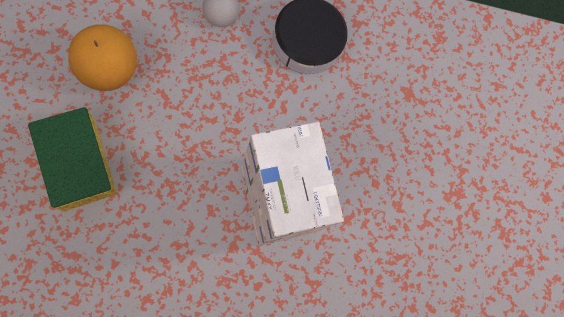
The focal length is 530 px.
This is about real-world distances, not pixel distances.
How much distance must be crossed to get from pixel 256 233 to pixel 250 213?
0.091 feet

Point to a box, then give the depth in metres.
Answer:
(289,183), 0.446 metres

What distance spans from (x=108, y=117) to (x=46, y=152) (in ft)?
0.266

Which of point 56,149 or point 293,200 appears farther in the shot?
point 56,149

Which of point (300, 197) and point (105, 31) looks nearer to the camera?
point (300, 197)

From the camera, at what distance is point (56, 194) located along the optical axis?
531mm

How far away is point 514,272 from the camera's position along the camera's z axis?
61.8 cm

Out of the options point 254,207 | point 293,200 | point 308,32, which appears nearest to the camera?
point 293,200

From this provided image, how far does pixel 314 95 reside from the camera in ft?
2.070

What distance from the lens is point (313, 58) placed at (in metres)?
0.603

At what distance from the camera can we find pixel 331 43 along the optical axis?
2.000ft

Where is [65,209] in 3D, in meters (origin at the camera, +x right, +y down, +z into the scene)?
(-0.227, 0.054, 0.560)

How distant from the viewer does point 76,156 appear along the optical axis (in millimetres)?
541

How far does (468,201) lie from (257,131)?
0.262 meters

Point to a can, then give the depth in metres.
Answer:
(309,36), 0.608 metres

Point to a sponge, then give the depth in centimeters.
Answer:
(72,159), 54.0 centimeters

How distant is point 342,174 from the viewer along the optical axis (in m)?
0.616

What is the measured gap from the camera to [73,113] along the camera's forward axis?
550 millimetres

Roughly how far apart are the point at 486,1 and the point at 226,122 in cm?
134.1

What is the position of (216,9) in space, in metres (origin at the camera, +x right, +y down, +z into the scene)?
(-0.073, -0.166, 0.595)
